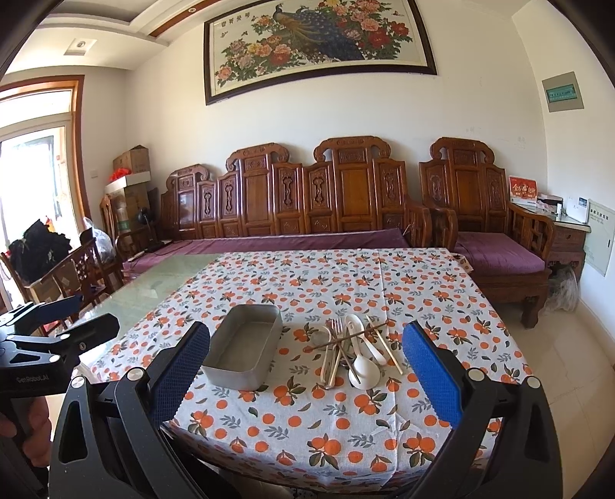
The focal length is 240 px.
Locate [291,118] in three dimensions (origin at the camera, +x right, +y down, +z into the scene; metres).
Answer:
(-0.107, -1.027, 1.503)

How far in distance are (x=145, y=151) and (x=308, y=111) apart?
66.35 inches

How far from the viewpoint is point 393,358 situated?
399 mm

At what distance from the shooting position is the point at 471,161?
124.3 centimetres

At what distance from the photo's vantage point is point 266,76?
1385 mm

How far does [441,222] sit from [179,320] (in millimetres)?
1169

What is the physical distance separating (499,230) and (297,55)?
6.343 feet

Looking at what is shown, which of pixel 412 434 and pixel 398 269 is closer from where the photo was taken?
pixel 412 434

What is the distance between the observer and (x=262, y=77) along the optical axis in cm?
139.1

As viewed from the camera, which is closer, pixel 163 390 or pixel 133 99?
pixel 163 390

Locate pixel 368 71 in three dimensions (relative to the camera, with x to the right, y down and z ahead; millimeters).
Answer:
(433, -1306, 1226)

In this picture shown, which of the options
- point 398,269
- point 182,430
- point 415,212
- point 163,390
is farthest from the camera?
point 415,212

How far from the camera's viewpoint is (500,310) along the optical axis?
2.831 feet

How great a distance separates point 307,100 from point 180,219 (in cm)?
148.1

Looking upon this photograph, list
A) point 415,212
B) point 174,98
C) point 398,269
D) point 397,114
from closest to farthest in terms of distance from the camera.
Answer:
point 398,269 < point 415,212 < point 397,114 < point 174,98

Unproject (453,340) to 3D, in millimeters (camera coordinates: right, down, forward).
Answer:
(310, 172, 408)

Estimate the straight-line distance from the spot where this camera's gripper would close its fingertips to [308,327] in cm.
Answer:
42.1

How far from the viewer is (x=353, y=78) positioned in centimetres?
128.7

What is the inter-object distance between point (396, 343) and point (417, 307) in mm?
148

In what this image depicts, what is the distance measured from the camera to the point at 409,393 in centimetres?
32.1

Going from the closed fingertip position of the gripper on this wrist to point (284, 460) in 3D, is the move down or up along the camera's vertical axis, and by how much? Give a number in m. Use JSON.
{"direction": "down", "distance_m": 0.247}

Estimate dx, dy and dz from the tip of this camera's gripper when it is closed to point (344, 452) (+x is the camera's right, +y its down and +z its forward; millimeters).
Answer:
(53, 233, 115)

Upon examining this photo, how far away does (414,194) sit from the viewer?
1.494 m

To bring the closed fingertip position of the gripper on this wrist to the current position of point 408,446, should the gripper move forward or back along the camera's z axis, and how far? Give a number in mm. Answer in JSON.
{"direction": "forward", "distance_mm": 103}

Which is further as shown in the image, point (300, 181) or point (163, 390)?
point (300, 181)

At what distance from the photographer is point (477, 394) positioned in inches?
2.13

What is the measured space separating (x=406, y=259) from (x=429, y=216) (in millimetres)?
274
